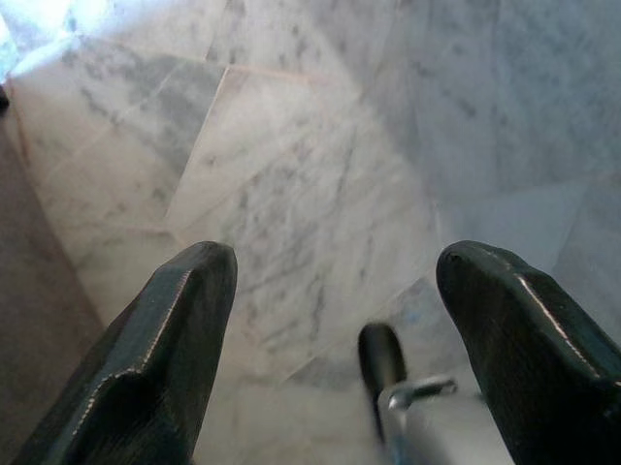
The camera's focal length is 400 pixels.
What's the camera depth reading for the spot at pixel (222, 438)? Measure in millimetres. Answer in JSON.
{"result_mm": 650}

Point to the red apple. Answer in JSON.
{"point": null}

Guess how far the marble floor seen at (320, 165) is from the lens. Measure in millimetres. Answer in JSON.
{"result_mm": 689}

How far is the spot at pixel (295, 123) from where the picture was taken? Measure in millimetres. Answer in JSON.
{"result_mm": 701}

